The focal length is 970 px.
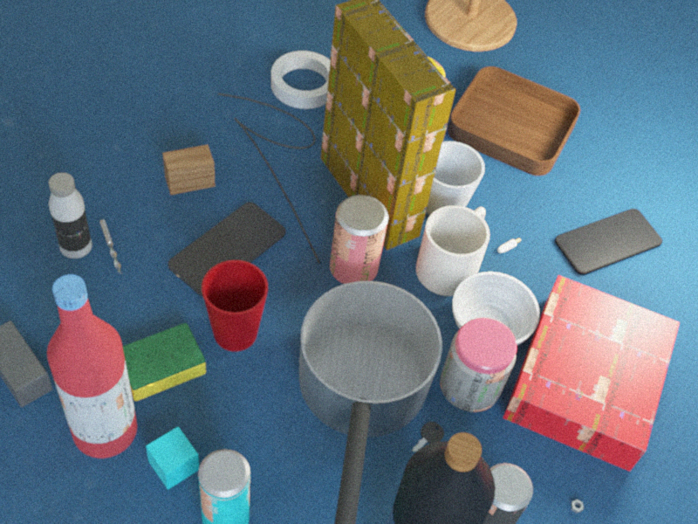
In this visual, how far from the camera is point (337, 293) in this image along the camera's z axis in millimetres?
1208

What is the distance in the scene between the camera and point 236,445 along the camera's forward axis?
1169 mm

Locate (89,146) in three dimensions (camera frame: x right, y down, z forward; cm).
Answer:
(-38.1, -17.0, 142.5)

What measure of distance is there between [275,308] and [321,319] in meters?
0.09

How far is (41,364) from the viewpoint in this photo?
120.9 centimetres

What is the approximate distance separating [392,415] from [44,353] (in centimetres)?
44.5

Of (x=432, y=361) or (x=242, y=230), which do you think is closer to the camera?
(x=432, y=361)

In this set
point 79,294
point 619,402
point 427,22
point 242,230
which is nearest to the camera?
point 79,294

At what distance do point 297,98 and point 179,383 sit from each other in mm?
511

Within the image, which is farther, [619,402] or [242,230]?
[242,230]

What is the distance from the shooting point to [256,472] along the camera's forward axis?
1152 millimetres

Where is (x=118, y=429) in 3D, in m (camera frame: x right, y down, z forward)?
(-0.263, 0.190, 1.105)

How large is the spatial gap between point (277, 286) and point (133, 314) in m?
0.19

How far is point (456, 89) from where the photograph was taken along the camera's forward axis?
1.56 meters

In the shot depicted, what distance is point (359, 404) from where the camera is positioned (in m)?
1.11

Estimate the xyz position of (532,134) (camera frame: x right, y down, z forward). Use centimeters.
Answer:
(28.7, -19.8, 151.6)

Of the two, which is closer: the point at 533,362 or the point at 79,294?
the point at 79,294

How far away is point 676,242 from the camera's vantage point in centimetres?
141.8

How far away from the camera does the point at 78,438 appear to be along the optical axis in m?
1.12

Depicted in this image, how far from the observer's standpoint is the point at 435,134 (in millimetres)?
1201

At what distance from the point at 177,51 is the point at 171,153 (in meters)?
0.27

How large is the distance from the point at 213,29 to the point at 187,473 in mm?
783

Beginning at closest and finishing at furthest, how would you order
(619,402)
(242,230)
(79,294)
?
(79,294) < (619,402) < (242,230)
